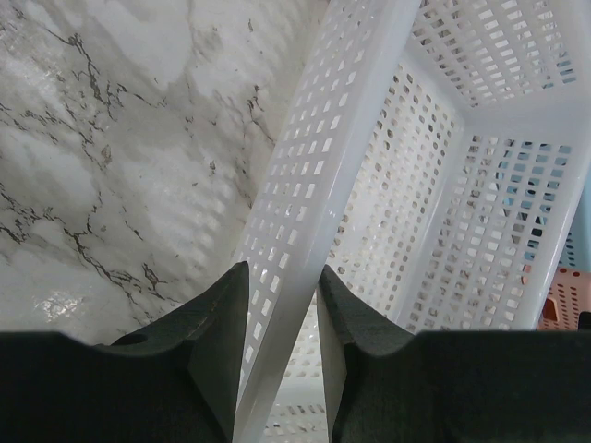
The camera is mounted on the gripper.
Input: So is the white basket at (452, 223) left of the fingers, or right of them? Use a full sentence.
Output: Aligning the TCP with the white basket at (452, 223) requires a shift to the right.
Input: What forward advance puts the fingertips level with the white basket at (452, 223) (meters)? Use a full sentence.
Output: The along-axis distance from the fingertips to the white basket at (452, 223) works out to 0.131 meters.
